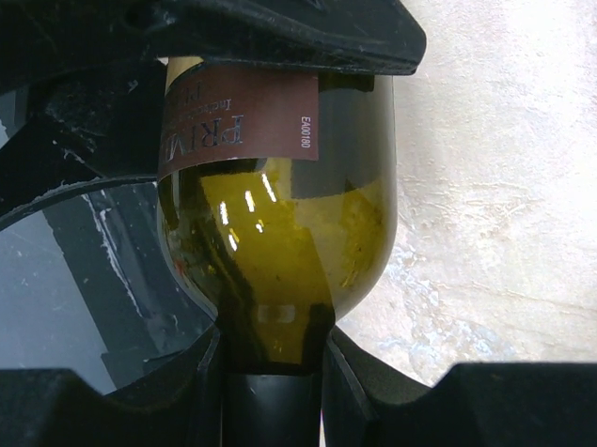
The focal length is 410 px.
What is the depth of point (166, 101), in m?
0.12
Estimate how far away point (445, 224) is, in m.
0.25
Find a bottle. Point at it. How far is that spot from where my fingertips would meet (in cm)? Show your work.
Where the fingertips would meet: pixel (274, 327), depth ≈ 14.6 cm
Bottle: pixel (277, 214), depth ≈ 9.6 cm
Forward = object depth - fingertip depth = 9.6 - 14.6 = -5.0 cm
Right of the fingertips ≈ 0.2 cm
Down from the fingertips ≈ -3.9 cm
Distance = √(forward² + right² + down²) = √((-5.0)² + 0.2² + (-3.9)²) = 6.3 cm
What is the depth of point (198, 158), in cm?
10.0
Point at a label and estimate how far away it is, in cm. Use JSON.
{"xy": [242, 109], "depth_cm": 9.8}
